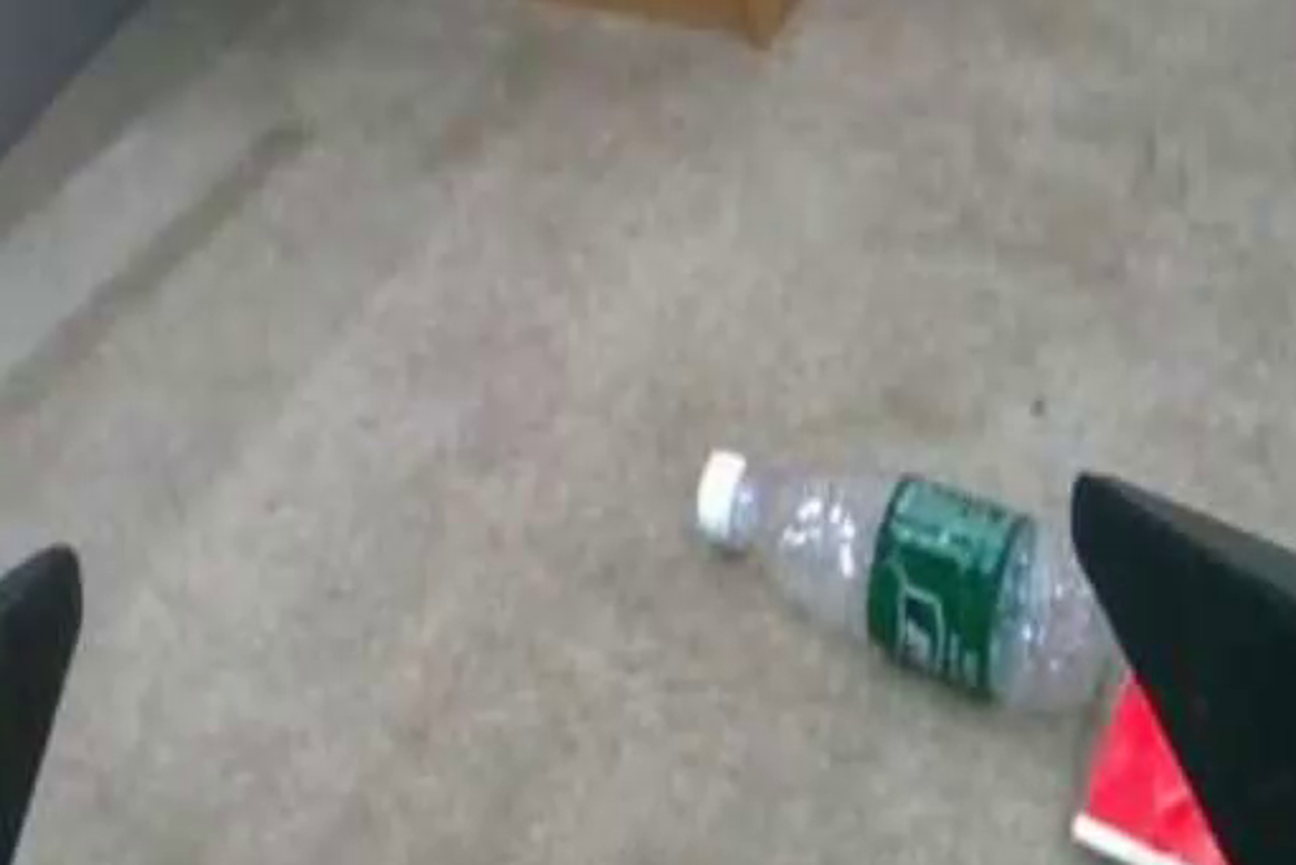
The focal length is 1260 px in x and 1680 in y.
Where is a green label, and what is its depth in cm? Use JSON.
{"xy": [952, 544], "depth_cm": 51.1}
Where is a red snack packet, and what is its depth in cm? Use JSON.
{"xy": [1145, 823], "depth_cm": 46.4}
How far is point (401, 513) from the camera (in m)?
0.67
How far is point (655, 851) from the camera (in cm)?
51.3
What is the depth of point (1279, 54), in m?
0.82
